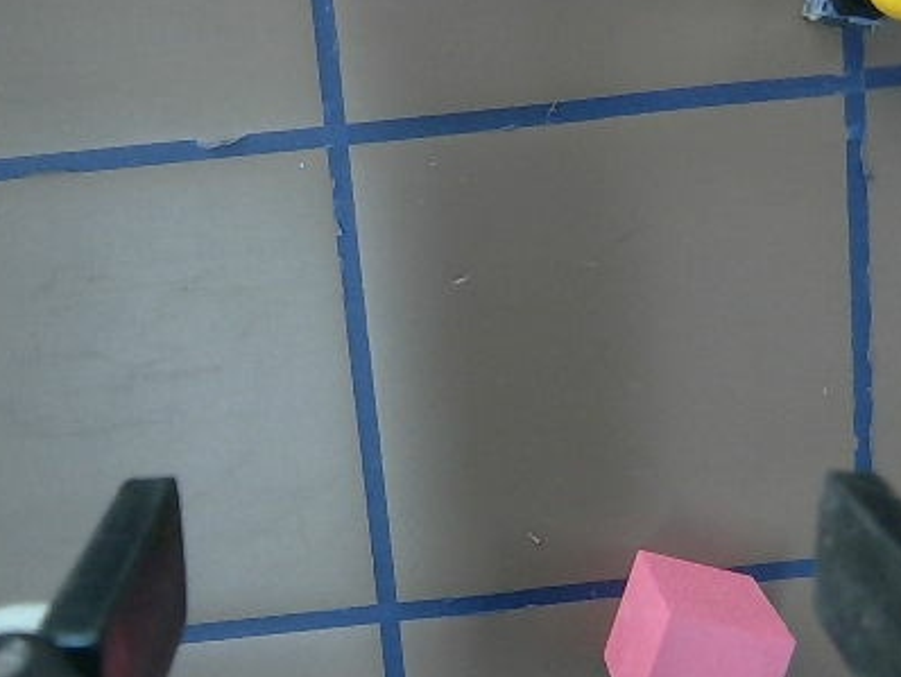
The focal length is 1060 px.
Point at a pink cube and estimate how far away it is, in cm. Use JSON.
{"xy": [700, 648], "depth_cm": 45.7}
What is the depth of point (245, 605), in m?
0.519
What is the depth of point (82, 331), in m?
0.495
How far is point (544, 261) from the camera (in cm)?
49.3
